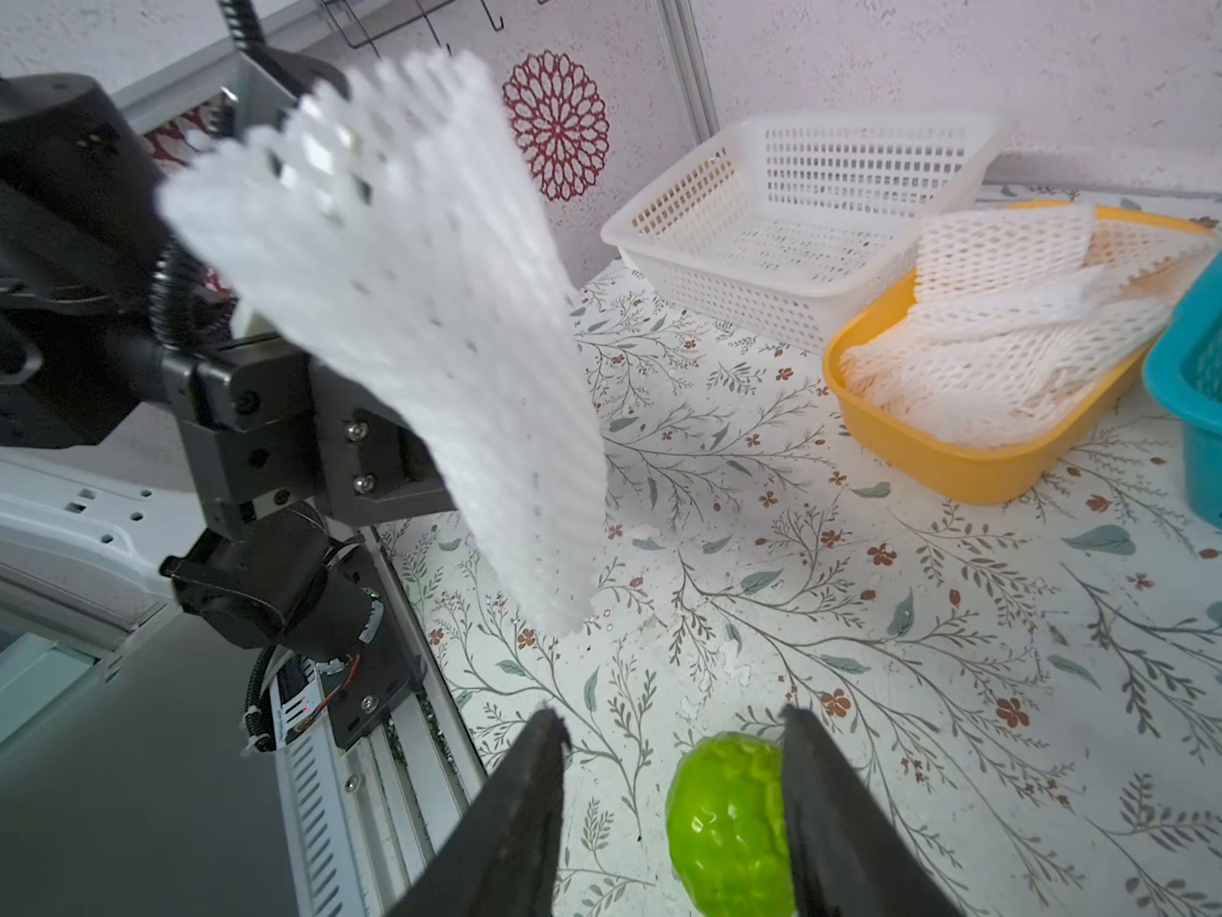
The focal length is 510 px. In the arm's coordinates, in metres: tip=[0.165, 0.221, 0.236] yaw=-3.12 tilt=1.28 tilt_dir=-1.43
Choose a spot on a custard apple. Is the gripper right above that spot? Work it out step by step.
Custard apple: pixel (728, 818)
Going straight down, the gripper lands at: (849, 906)
Error right in the picture ≈ -0.038 m
Error up in the picture ≈ 0.024 m
Picture right, in the arm's axes = (cos(yaw), sin(yaw)) = (cos(-3.12), sin(-3.12)) = (-1.000, -0.022)
Picture up, in the arm's axes = (-sin(yaw), cos(yaw)) = (0.022, -1.000)
Move = error right × picture right + error up × picture up = -0.038 × (-1.000, -0.022) + 0.024 × (0.022, -1.000) = (0.039, -0.023) m
Target = tip + move = (0.165, 0.221) + (0.039, -0.023) = (0.204, 0.198) m
Length of the move = √(0.039² + (-0.023)²) = 0.045 m
Lined up (within 0.02 m)? 0.045 ≥ 0.02, so no
